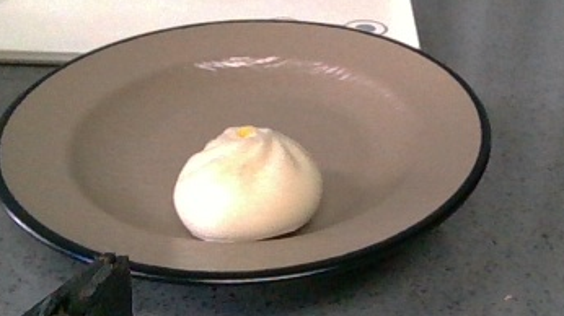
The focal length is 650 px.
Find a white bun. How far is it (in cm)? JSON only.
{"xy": [248, 183], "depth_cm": 23.8}
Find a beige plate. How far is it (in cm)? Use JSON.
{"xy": [378, 121], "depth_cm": 34.7}
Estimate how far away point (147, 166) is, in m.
0.33
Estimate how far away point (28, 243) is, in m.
0.30
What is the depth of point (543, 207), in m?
0.33
